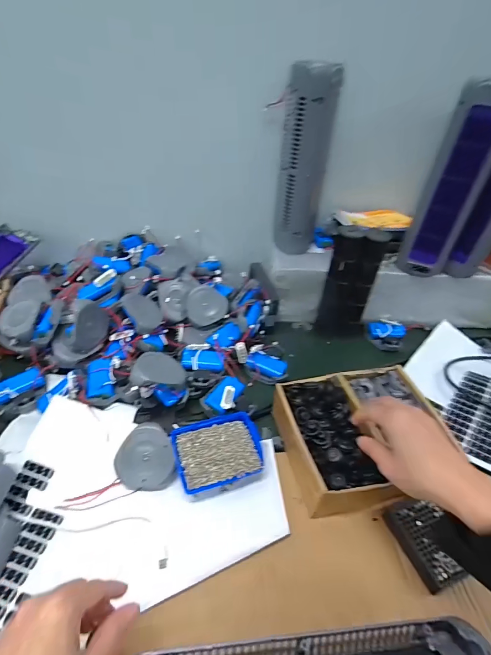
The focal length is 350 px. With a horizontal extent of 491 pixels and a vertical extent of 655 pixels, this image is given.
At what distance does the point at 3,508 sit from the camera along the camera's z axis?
0.39 meters

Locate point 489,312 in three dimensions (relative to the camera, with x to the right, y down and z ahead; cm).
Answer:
(50.7, -3.1, 72.1)

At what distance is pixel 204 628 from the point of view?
34.4 centimetres

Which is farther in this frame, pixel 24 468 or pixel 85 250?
pixel 85 250

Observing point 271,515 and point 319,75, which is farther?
point 319,75

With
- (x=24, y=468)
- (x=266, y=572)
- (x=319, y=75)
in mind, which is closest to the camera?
(x=266, y=572)

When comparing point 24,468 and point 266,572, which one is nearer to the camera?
point 266,572

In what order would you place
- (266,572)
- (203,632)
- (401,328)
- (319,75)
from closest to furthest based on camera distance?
1. (203,632)
2. (266,572)
3. (319,75)
4. (401,328)

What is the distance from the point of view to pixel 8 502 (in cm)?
40.9

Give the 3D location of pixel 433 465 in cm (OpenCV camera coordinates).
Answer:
(16.8, 12.3, 30.8)

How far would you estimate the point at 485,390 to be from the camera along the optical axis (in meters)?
0.58

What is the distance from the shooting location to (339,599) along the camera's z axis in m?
0.38

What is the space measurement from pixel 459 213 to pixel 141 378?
1.867 ft

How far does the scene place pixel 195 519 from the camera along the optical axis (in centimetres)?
41.9

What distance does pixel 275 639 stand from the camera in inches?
12.25

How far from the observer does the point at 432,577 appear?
375mm

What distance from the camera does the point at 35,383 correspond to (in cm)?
52.5

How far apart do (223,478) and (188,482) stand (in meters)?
0.04

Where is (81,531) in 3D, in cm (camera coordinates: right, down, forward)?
(-19.0, 23.5, 39.9)

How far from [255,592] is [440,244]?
0.59m

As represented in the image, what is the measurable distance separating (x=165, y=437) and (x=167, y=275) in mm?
310

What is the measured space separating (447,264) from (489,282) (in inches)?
5.24

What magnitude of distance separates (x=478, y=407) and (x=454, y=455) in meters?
0.32
